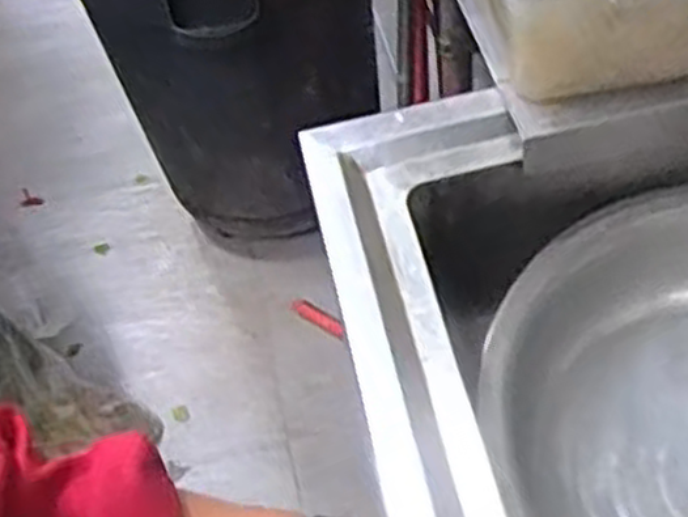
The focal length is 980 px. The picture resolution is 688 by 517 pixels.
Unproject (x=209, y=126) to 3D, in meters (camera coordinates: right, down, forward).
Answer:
(-0.213, -0.212, 1.577)

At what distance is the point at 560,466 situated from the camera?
3.171 ft

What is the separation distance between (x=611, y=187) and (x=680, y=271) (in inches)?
5.25

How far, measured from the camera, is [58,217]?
193.2cm

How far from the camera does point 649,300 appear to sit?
1.00m

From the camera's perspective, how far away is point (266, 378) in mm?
1694

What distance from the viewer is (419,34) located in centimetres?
118.3

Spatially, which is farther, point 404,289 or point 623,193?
point 623,193

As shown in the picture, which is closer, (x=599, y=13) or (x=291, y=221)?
(x=599, y=13)

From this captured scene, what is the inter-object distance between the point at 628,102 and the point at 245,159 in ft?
2.89

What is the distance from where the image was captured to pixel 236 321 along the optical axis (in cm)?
176.4

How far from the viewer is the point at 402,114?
89.8cm

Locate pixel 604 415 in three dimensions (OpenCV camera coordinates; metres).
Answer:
(0.264, 0.158, 0.991)

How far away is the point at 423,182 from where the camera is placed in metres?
0.88

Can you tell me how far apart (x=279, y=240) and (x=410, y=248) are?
92.6 cm

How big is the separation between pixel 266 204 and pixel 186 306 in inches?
9.51

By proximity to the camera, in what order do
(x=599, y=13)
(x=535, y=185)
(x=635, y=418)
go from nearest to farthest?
(x=599, y=13), (x=535, y=185), (x=635, y=418)

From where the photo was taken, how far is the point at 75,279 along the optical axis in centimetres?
186.2

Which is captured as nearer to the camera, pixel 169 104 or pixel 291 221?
pixel 169 104

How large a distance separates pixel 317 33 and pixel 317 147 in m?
0.60

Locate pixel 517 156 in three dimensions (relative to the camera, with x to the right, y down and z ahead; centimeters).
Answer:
(15.6, -9.2, 87.4)

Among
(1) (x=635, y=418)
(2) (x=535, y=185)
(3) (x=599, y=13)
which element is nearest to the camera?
(3) (x=599, y=13)

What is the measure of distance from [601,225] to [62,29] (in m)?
1.60
